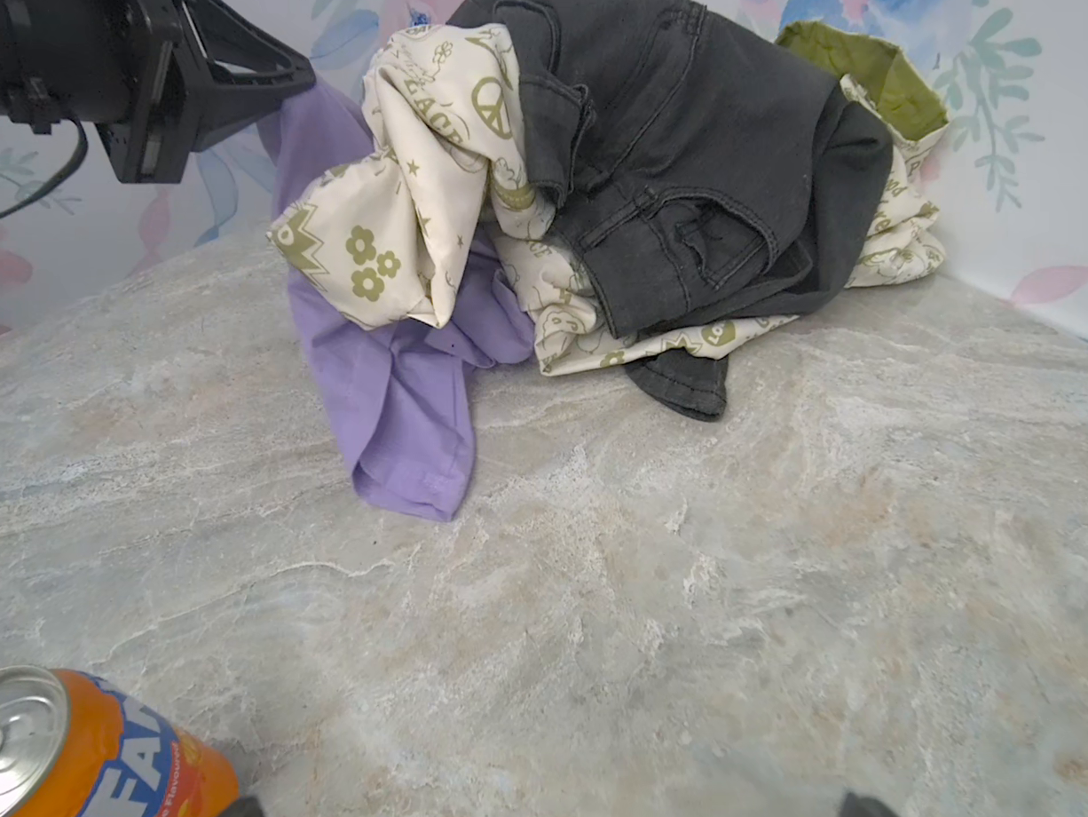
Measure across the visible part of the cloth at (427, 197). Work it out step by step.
Physical size ≈ 18.4 cm
Edge pixels: (353, 321), (513, 55)
Size in the image = √((513 - 353)² + (321 - 55)²) = 310 px
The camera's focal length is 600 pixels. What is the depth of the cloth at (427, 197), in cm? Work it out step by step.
Depth = focal length × physical size / size in the image = 600 × 18.4 / 310 = 35.6 cm
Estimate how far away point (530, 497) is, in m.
0.378
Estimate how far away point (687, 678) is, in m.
0.306
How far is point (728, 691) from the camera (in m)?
0.302
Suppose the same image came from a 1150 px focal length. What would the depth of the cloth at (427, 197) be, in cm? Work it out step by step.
Depth = focal length × physical size / size in the image = 1150 × 18.4 / 310 = 68.3 cm
